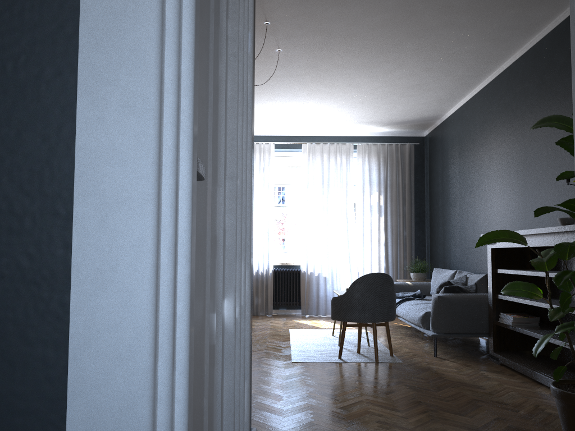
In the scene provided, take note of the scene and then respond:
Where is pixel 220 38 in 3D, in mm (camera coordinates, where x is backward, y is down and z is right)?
(-1385, -515, -187)

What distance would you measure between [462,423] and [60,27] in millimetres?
2992

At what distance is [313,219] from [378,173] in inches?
50.8

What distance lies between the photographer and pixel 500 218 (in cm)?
539

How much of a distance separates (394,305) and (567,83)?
239 cm

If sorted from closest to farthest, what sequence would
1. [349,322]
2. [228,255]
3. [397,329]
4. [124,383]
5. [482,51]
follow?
[124,383] → [228,255] → [482,51] → [397,329] → [349,322]

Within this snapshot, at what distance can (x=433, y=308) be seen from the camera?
4.77 metres

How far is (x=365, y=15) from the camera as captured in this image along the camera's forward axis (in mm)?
4227

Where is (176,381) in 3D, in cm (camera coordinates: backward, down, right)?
(-48, 15, -11)

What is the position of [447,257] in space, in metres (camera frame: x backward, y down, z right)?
(-7.10, 0.49, 2.29)

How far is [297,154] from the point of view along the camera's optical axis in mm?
8448

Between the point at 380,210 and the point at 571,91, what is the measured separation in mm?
4101

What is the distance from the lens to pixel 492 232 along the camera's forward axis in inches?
107

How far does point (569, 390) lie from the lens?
255 cm

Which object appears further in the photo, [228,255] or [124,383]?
[228,255]

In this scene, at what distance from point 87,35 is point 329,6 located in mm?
3979

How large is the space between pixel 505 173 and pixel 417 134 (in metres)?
3.15

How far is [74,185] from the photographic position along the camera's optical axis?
0.47 meters

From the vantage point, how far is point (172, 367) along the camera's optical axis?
1.56 feet

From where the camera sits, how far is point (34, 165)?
0.50 meters

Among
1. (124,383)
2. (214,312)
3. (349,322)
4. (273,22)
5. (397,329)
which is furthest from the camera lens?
(349,322)

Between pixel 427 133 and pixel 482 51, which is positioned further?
pixel 427 133

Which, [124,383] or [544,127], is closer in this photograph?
[124,383]
